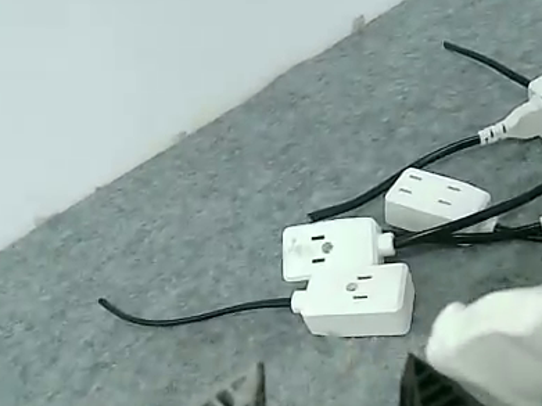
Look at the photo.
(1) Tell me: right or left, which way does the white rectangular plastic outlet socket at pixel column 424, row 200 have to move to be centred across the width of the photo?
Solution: left
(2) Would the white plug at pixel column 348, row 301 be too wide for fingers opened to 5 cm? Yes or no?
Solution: no
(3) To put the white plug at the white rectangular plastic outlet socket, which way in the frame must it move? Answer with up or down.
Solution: up
